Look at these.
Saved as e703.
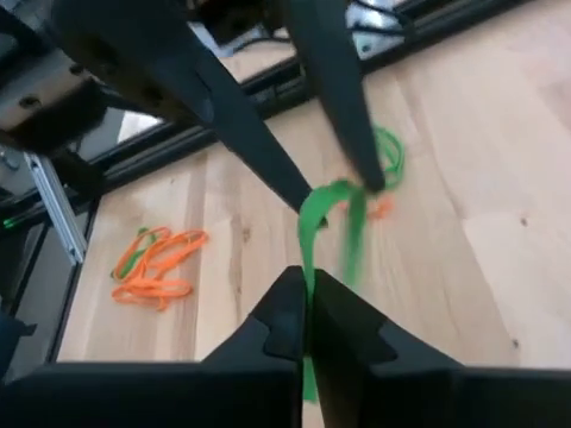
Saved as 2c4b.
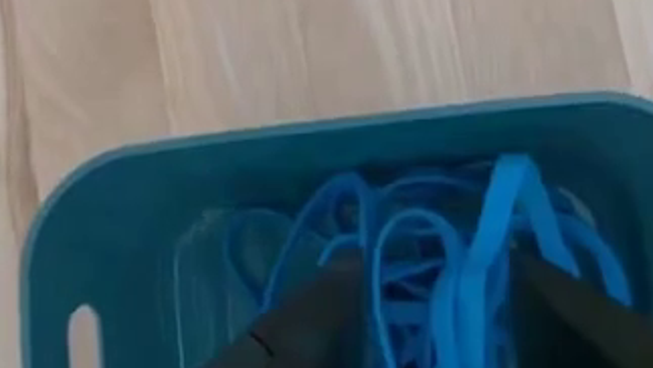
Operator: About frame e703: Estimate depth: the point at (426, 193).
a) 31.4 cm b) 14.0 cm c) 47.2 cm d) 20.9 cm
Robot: a
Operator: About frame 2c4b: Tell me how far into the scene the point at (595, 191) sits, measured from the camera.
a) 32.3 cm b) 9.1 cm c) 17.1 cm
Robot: c
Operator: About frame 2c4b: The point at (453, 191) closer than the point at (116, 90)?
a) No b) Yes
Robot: b
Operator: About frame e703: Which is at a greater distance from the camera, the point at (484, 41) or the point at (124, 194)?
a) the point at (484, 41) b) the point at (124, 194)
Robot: b
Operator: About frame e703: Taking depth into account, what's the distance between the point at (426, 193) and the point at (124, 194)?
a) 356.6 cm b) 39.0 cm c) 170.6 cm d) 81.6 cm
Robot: b
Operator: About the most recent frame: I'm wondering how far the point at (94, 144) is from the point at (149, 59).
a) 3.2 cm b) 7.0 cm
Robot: a
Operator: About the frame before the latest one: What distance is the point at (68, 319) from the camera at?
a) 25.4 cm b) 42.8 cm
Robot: b
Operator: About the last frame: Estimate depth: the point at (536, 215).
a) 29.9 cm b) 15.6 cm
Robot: b
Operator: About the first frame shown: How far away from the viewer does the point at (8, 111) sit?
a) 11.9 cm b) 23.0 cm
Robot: a
